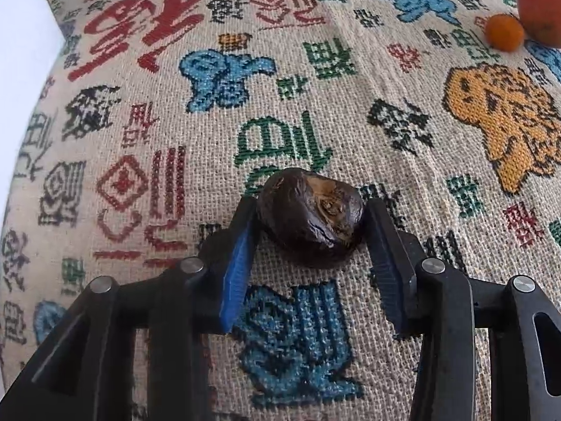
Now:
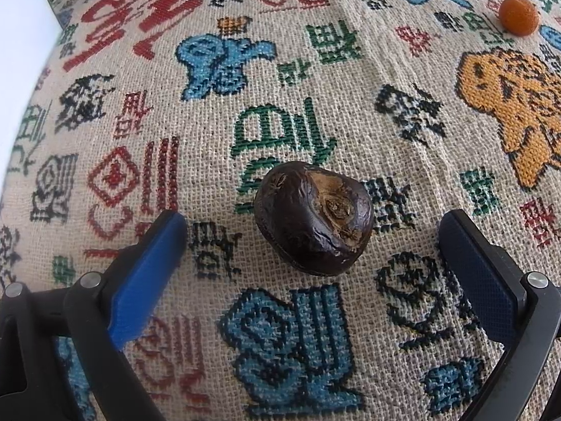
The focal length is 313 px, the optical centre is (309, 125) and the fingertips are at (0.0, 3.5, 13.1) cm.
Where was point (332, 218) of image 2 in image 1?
[326, 214]
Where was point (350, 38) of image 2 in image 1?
[344, 55]
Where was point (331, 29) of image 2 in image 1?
[327, 46]
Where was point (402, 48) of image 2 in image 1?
[393, 64]
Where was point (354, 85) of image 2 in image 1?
[348, 99]
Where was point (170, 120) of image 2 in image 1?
[176, 131]
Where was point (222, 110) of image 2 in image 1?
[225, 122]
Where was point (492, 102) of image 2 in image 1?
[477, 114]
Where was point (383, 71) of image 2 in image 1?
[375, 86]
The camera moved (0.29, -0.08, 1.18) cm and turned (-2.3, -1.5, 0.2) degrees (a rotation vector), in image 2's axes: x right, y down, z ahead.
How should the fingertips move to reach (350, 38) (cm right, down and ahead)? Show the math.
Match in image 1: (344, 55)
Lens distortion: small
Corrected for the turn = (344, 55) rotated by (2.3, 1.5, -0.2) degrees = (352, 41)
Parallax in y = 41 − 38 = 3 px, too small to triangulate
Depth by eye ≈ 17.4 cm
Right of the camera ≈ 2.4 cm
Down from the camera ≈ -5.0 cm
Offset = (right, down, depth) − fingertips = (2.4, -5.0, 17.4) − (0.0, 3.5, 13.1) = (2.4, -8.5, 4.3) cm
Would closing now pinch that exact spot? no
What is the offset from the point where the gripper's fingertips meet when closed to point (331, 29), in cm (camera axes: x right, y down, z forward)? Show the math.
Match in image 1: (327, 46)
Lens distortion: small
Corrected for the turn = (327, 46) rotated by (2.3, 1.5, -0.2) degrees = (335, 32)
Parallax in x = 335 − 331 = 4 px, too small to triangulate
Depth by eye ≈ 18.1 cm
Right of the camera ≈ 1.3 cm
Down from the camera ≈ -5.8 cm
Offset = (right, down, depth) − fingertips = (1.3, -5.8, 18.1) − (0.0, 3.5, 13.1) = (1.3, -9.3, 5.0) cm
Would closing now pinch that exact spot? no
